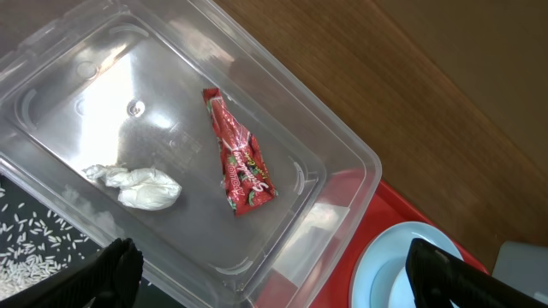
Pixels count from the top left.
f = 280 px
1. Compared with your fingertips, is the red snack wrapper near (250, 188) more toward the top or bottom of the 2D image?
The red snack wrapper near (250, 188) is closer to the top edge than the fingertips.
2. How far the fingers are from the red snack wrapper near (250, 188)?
roughly 203 mm
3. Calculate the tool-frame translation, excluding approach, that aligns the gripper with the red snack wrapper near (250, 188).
The gripper should go 26 mm left and 90 mm down.
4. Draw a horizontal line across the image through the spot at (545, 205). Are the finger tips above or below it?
In the image, the finger tips are below the spot at (545, 205).
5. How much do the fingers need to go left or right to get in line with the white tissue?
It's 111 mm left.
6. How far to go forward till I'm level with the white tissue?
Close to 137 mm.
